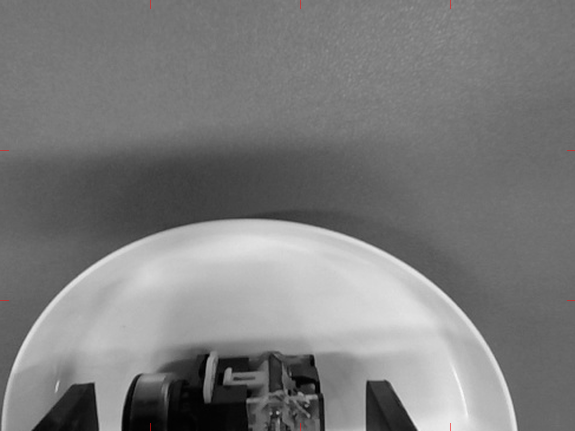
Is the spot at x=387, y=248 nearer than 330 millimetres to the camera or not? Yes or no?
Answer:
Yes
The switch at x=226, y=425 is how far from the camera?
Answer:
It's about 145 millimetres away.
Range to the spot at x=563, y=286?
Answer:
About 170 millimetres from the camera.
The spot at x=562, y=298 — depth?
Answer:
Approximately 170 millimetres.
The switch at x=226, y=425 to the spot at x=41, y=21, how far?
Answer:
It comes to 148 millimetres.
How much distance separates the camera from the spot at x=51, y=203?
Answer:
It's roughly 162 millimetres from the lens.
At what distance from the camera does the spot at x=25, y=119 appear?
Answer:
Around 156 millimetres.
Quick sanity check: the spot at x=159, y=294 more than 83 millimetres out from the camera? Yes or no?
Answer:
Yes
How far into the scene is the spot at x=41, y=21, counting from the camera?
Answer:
Roughly 150 millimetres.
